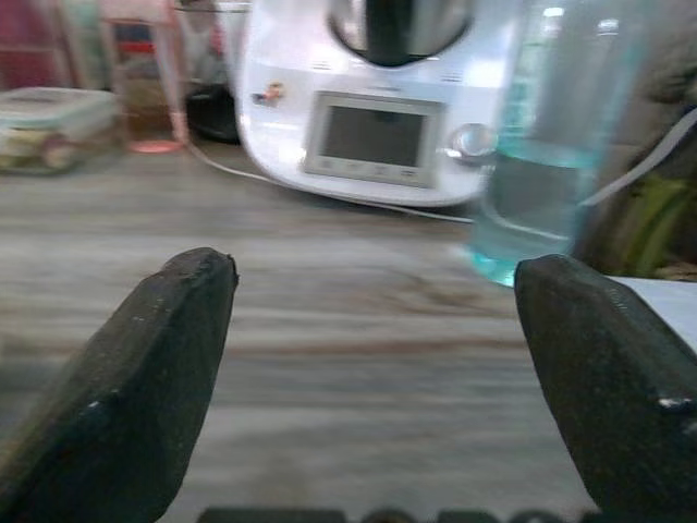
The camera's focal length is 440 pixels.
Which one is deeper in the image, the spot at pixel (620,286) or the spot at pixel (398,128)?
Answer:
The spot at pixel (398,128)
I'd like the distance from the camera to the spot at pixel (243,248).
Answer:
33.8 cm
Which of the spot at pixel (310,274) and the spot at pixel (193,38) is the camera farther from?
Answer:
The spot at pixel (193,38)
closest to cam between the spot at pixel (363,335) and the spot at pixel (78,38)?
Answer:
The spot at pixel (363,335)
